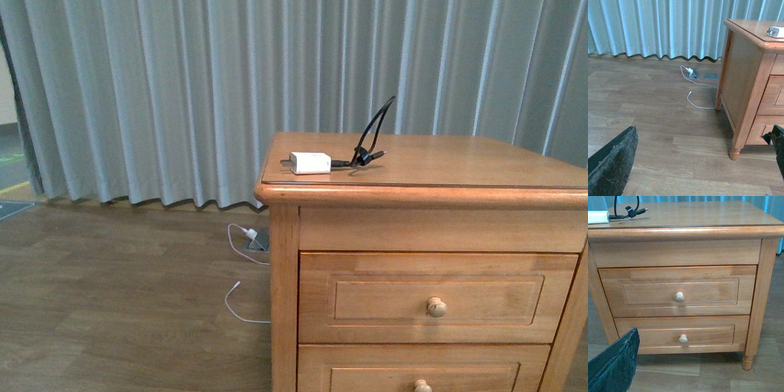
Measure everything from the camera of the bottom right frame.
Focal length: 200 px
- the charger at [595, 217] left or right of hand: Left.
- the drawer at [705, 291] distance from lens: 19.1 in.
